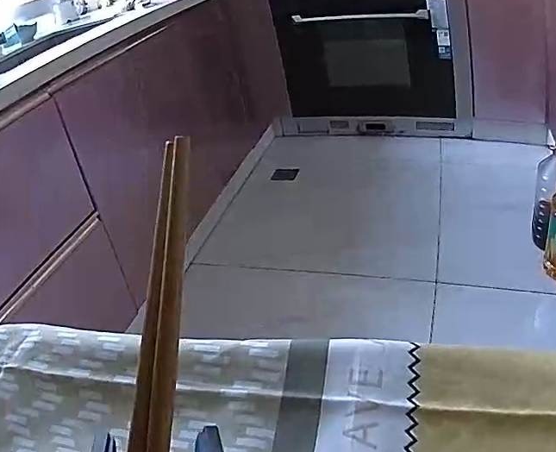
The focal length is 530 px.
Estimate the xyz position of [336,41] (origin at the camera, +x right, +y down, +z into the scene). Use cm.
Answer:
(27.7, -78.5, 217.3)

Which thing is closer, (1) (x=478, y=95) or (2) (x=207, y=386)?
(2) (x=207, y=386)

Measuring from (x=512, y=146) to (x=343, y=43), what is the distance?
2.725ft

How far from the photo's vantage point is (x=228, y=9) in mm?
2022

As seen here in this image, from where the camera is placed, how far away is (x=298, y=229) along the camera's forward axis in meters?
1.808

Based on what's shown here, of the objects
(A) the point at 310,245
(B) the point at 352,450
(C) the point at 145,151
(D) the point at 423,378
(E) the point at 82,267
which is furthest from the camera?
(A) the point at 310,245

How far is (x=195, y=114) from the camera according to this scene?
1.715 m

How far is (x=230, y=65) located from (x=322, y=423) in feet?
6.281

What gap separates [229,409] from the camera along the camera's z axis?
278 millimetres

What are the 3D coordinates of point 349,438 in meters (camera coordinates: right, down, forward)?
(0.040, 0.105, 0.254)

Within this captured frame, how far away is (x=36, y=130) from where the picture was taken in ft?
3.266

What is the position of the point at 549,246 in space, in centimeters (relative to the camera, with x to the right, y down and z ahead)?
(80.5, 2.4, 141.6)

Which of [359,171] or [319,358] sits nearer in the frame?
[319,358]

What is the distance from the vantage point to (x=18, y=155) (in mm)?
945

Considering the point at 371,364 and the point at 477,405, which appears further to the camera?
the point at 371,364

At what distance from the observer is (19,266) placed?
3.105 ft

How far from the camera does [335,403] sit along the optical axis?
0.270 metres

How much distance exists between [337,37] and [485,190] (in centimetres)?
86.4

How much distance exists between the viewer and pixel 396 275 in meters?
1.527

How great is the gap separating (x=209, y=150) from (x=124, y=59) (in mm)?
558

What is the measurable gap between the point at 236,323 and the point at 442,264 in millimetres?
644

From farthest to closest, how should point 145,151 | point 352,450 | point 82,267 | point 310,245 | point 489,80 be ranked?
point 489,80
point 310,245
point 145,151
point 82,267
point 352,450

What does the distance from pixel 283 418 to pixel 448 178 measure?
1.851 meters
